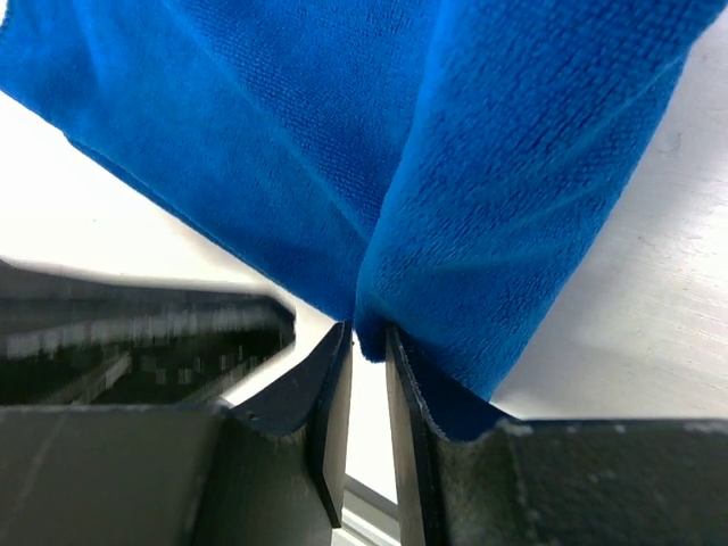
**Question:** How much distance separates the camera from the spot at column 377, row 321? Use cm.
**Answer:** ~13.5 centimetres

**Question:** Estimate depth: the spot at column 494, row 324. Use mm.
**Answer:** ~124 millimetres

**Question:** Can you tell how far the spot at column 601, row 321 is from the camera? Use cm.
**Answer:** ~12.4 centimetres

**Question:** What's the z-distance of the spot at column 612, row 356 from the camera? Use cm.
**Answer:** ~12.6 centimetres

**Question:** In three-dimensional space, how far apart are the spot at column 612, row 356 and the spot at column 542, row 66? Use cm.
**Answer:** ~8.4 centimetres

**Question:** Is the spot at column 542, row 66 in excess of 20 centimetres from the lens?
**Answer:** no

